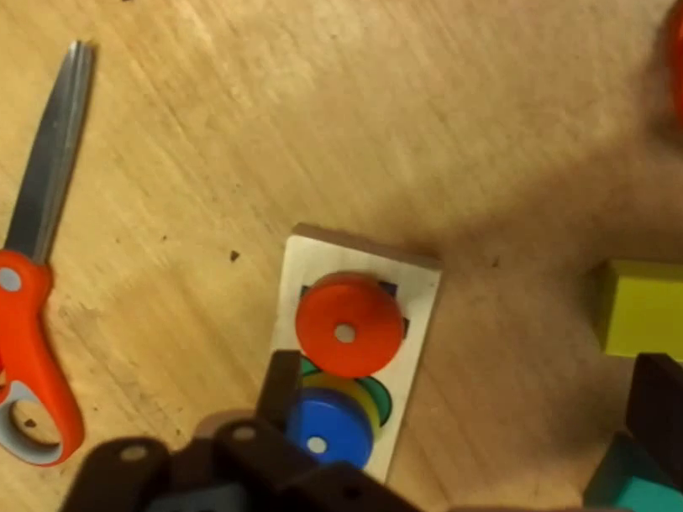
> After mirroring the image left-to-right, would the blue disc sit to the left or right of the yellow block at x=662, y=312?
right
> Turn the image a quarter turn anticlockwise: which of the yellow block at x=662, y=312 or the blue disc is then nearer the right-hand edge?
the blue disc
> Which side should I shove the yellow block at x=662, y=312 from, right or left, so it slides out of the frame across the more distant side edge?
right
